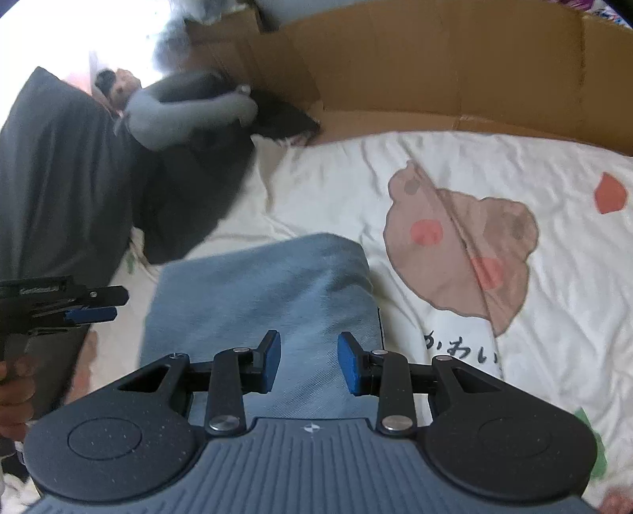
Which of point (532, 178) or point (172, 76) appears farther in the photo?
point (172, 76)

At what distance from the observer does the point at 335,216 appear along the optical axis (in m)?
0.364

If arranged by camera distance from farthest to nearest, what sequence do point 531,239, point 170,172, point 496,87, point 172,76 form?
point 172,76
point 170,172
point 496,87
point 531,239

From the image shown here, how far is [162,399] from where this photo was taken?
0.062 meters

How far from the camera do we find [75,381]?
42.0 cm

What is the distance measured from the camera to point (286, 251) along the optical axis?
0.847 feet

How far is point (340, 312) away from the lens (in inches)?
9.00

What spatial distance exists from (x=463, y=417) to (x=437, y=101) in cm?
51.6

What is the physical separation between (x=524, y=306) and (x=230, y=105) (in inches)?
21.60

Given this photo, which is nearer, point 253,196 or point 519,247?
point 519,247

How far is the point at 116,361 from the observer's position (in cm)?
39.3

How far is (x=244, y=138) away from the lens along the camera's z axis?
429mm

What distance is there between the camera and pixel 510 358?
20.4 cm

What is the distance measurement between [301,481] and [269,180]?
438 mm

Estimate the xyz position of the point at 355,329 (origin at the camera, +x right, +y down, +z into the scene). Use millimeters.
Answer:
(32, 47, 224)

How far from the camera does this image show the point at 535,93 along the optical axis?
284 mm

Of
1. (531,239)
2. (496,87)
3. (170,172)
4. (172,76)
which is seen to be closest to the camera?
(531,239)

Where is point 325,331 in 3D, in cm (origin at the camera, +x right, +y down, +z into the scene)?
(0.9, 4.8, 22.0)

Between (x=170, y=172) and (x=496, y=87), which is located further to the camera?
(x=170, y=172)

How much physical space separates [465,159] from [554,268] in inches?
7.44

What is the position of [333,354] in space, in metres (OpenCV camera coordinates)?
(0.014, 0.063, 0.212)

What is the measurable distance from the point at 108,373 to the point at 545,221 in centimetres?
65.9

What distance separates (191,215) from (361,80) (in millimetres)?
391
